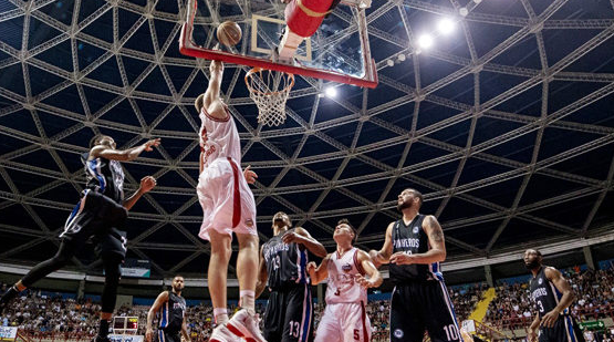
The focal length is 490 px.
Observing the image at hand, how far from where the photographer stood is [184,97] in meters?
22.4

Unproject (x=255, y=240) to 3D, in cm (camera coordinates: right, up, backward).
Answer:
(-47, -62, -429)

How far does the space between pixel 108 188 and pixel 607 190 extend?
95.8 feet

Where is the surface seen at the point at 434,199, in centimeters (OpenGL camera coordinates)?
(751, -174, -2993)

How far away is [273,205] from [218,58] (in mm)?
25259

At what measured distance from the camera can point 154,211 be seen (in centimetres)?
3107

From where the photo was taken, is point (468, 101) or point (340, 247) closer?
point (340, 247)

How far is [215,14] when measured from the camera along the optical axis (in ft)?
24.3

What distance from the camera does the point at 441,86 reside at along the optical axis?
21766 millimetres

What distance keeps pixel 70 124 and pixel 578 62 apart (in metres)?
22.6

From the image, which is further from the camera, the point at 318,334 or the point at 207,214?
the point at 318,334

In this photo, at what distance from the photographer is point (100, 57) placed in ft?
65.9

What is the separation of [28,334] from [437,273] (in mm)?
31363

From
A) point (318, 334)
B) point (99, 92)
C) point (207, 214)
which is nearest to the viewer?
point (207, 214)

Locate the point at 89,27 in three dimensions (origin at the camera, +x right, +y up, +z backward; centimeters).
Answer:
(-879, 580, -1913)

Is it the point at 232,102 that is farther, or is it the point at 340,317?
the point at 232,102

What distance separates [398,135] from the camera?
2485 cm

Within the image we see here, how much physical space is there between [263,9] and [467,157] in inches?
783

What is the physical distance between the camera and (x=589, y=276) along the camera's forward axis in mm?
31197

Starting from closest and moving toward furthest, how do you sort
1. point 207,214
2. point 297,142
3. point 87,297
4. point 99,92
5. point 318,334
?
1. point 207,214
2. point 318,334
3. point 99,92
4. point 297,142
5. point 87,297

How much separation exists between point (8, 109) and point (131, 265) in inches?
663

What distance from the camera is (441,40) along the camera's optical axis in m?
19.9

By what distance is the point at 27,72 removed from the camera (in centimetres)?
1991
